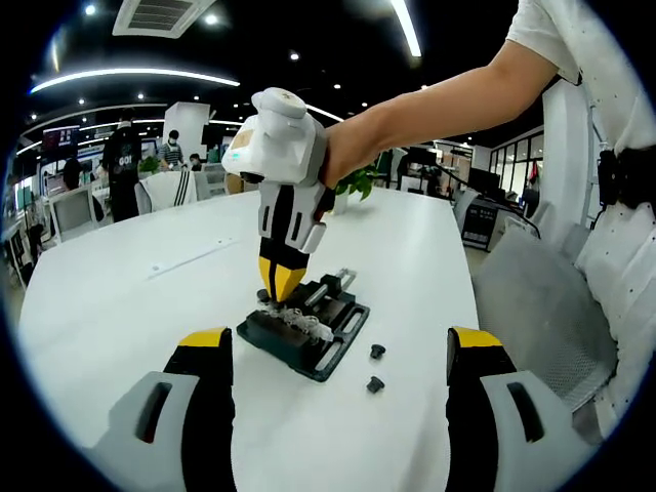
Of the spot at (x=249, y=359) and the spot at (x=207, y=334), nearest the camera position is the spot at (x=207, y=334).
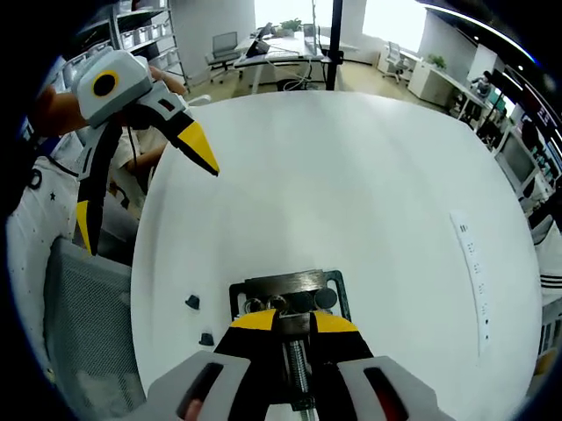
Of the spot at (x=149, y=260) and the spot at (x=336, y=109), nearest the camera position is the spot at (x=149, y=260).
